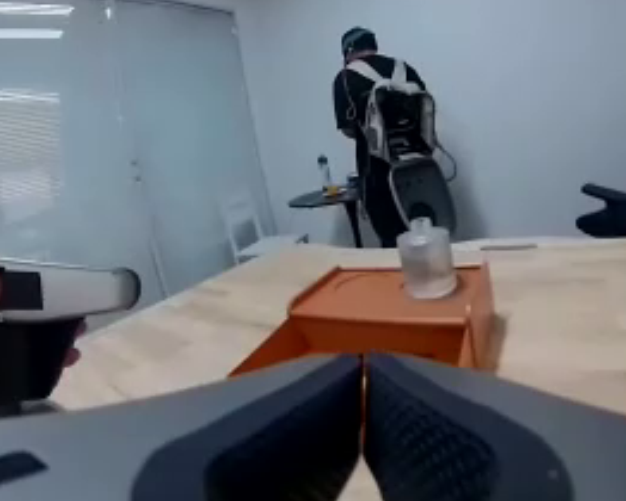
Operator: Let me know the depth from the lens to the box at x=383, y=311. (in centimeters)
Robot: Around 43 centimeters.
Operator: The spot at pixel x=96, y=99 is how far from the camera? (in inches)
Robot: Around 78 inches.
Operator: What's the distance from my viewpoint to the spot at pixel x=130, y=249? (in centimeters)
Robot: Around 225 centimeters.
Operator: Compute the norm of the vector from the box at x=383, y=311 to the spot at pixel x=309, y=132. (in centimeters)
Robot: Around 248 centimeters.
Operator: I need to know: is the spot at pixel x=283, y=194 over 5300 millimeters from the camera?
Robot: Nope.
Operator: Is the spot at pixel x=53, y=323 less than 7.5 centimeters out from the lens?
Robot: Nope.
